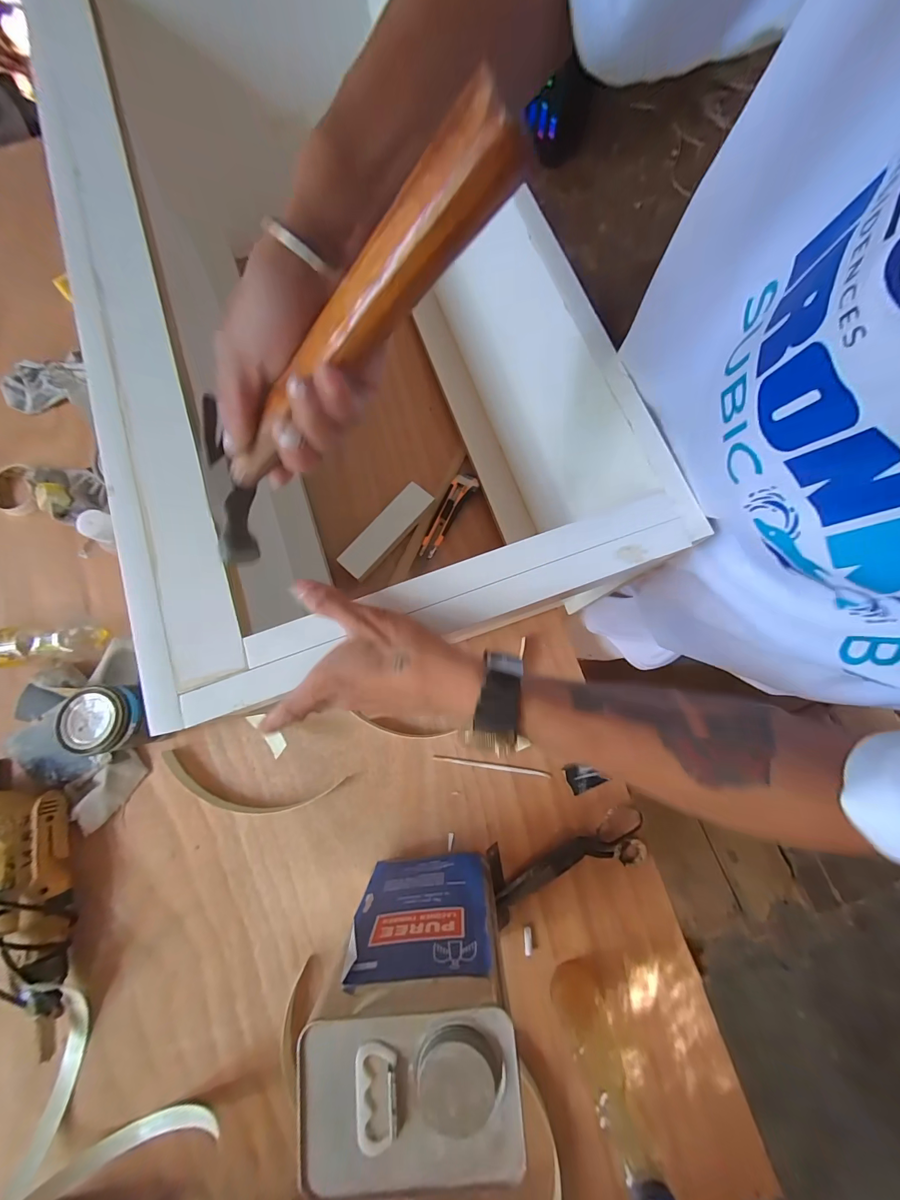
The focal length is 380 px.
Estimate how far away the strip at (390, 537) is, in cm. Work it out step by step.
Edge pixels: (426, 490), (346, 572)
True size across the line of sight: about 17.5 cm
Apparent size = sqrt((426 - 346)^2 + (572 - 490)^2) = 115 px
Distance = focal length * true size / apparent size = 380 * 17.5 / 115 = 57.8 cm
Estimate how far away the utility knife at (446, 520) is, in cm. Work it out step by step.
Edge pixels: (472, 474), (418, 555)
True size across the line of sight: about 15.2 cm
Apparent size = sqrt((472 - 418)^2 + (555 - 474)^2) = 97 px
Distance = focal length * true size / apparent size = 380 * 15.2 / 97 = 59.5 cm
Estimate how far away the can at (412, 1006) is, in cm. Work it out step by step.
Edge pixels: (414, 857), (414, 1196)
True size across the line of sight: about 33.9 cm
Apparent size = 1196 - 857 = 339 px
Distance = focal length * true size / apparent size = 380 * 33.9 / 339 = 38.0 cm
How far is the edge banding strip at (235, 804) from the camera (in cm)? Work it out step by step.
Edge pixels: (161, 753), (351, 780)
True size across the line of sight: about 26.3 cm
Apparent size = sqrt((351 - 161)^2 + (780 - 753)^2) = 192 px
Distance = focal length * true size / apparent size = 380 * 26.3 / 192 = 52.1 cm
